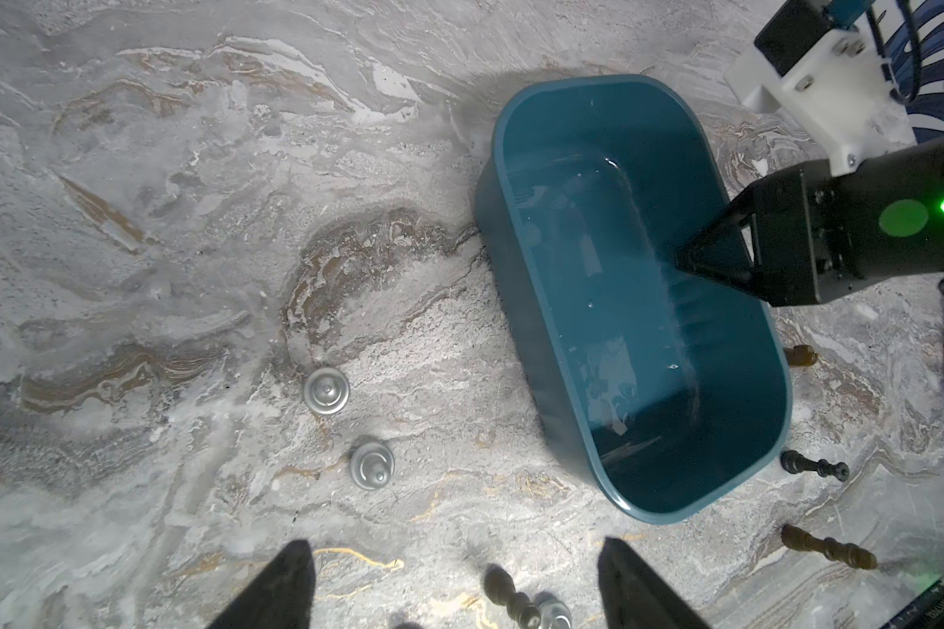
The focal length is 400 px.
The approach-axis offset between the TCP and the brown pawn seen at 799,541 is 14.7 centimetres.
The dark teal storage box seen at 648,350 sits 25.2 centimetres from the gripper's fingertips.
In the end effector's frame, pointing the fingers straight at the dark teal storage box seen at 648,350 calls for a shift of 14.2 centimetres to the right and 5.6 centimetres down.
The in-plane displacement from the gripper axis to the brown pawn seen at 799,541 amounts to 26.5 centimetres to the right and 18.6 centimetres down.
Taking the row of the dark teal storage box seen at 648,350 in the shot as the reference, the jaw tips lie below it.
